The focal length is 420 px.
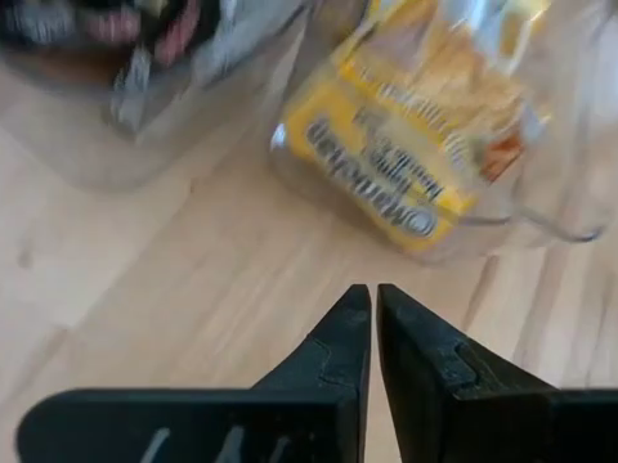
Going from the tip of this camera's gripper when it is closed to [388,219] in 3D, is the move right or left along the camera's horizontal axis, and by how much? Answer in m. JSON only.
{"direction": "right", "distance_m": 0.028}

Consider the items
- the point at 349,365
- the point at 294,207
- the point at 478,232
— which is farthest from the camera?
the point at 478,232

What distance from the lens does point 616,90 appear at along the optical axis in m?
0.425

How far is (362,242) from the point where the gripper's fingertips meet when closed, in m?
0.155

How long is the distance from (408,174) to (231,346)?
0.133 m

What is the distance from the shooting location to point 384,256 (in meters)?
0.264

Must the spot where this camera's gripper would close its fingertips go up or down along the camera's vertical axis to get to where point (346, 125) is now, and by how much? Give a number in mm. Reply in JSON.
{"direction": "up", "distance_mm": 76}

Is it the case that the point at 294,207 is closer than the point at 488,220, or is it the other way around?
the point at 294,207

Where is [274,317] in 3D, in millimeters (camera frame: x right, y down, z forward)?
(-18, 47, 230)

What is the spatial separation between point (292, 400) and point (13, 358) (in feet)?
0.660

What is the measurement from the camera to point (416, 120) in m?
0.217

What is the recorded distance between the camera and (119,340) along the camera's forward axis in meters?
0.202

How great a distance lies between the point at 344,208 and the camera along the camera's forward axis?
0.264 m

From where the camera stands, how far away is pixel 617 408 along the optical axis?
3.2cm

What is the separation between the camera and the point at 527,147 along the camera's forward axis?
0.785 feet

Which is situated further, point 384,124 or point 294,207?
point 294,207

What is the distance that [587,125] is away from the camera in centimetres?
38.8

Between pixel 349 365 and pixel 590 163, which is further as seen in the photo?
pixel 590 163

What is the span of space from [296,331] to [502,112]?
0.550ft

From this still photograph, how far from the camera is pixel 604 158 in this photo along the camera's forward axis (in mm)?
382

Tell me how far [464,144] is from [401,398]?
7.00 inches

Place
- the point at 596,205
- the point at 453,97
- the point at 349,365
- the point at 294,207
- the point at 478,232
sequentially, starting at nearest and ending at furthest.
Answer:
1. the point at 349,365
2. the point at 453,97
3. the point at 294,207
4. the point at 478,232
5. the point at 596,205

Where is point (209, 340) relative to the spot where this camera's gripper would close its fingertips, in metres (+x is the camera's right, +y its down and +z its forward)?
(-0.068, 0.035, 0.107)

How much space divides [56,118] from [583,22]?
0.518m

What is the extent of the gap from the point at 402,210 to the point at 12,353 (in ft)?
0.653

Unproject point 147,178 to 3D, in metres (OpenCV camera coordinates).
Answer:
(-0.086, -0.028, 0.229)

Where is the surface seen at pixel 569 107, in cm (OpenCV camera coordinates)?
(25.2, -12.0, 38.5)
